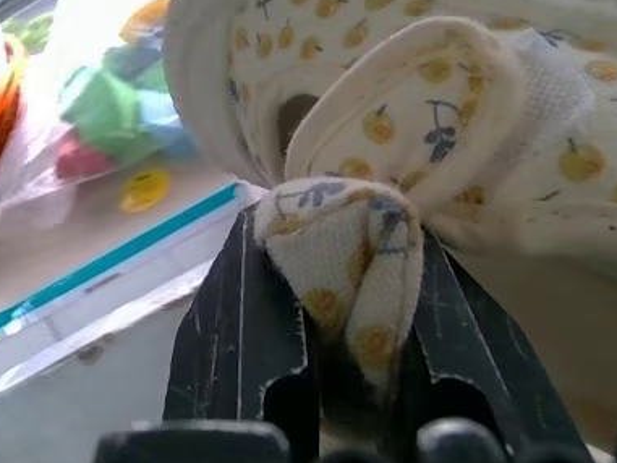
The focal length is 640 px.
Pixel 476,292 — depth? Report lengths in mm. Approx. 73 mm
Checking: how far is pixel 290,25 from my camera right now? Report lengths in mm. Approx. 135 mm
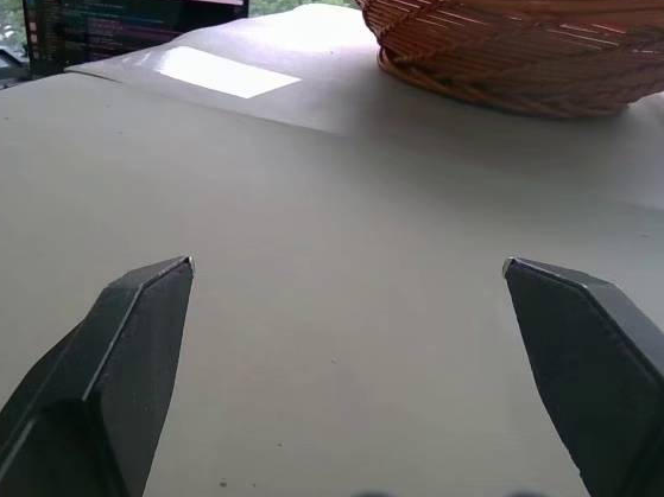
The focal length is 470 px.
Pixel 109,482 — depth? Report lengths in mm. Approx. 62 mm
Checking: how far is pixel 204,37 from my camera right now? Report lengths in mm. Approx. 358 mm
